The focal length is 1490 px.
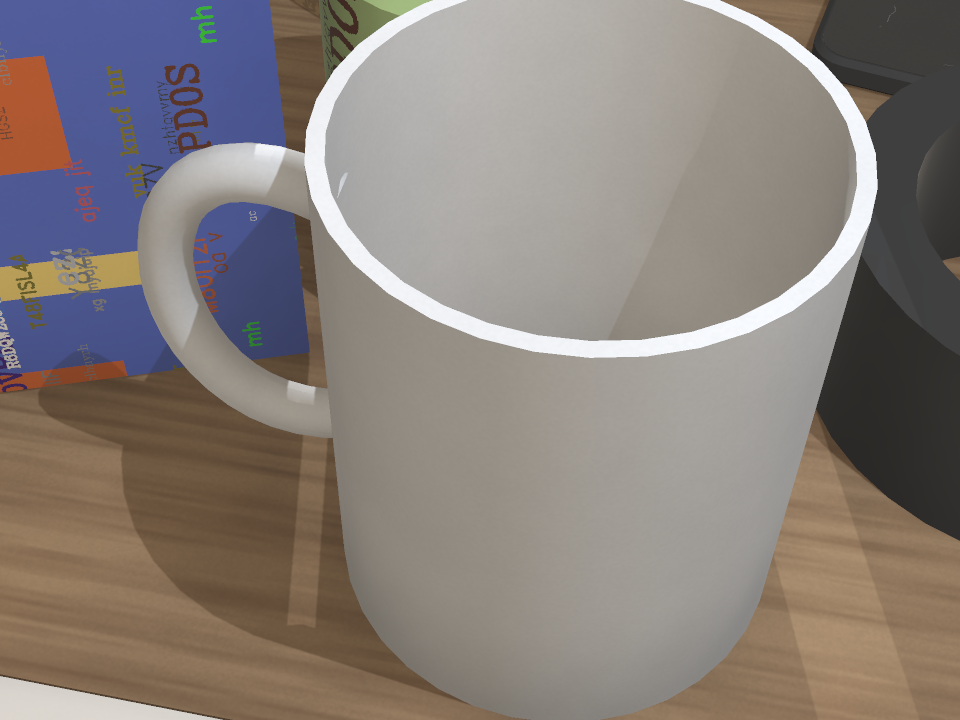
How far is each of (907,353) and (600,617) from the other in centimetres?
8.4

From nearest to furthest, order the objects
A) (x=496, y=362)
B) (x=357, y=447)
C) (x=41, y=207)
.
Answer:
(x=496, y=362) < (x=357, y=447) < (x=41, y=207)

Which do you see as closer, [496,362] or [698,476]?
[496,362]

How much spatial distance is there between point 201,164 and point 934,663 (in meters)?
0.166

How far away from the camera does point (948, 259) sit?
0.357 m

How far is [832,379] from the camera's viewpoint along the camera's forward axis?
31.5cm

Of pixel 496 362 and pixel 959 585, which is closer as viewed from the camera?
pixel 496 362

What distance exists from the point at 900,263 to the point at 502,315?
81 mm

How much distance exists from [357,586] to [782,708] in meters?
0.084

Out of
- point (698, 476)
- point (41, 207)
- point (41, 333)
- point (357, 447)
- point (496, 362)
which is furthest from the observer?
point (41, 333)

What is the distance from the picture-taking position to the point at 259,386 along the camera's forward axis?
11.35 inches

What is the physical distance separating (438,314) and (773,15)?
0.250 meters

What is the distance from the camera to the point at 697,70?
259mm

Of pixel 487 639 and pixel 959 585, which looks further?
pixel 959 585

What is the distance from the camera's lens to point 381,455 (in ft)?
0.782

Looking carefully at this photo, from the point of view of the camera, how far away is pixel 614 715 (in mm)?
278

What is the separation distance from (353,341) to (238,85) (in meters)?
0.075

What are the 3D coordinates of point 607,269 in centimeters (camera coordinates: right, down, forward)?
(2.6, -1.8, 30.3)

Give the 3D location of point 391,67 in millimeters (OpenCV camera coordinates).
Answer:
(-15, -48, 247)

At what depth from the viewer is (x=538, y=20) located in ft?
0.844

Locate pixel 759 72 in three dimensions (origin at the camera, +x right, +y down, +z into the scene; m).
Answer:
(0.047, -0.048, 0.249)

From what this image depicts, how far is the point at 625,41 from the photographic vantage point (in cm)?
26.0

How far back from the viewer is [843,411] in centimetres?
31.3
